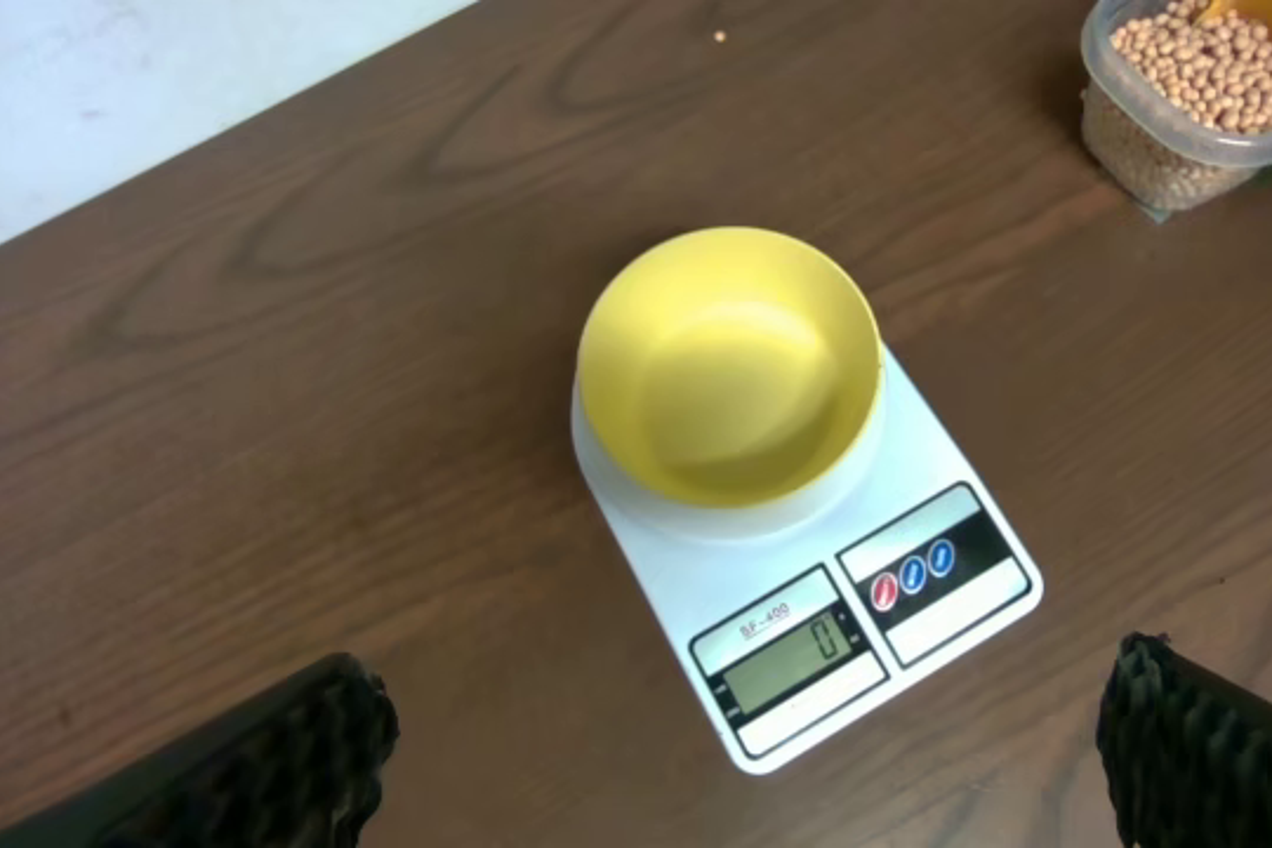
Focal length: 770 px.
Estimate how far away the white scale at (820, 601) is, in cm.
34.0
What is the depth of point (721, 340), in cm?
34.4
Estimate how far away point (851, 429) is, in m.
0.296
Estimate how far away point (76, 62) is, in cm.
39.9
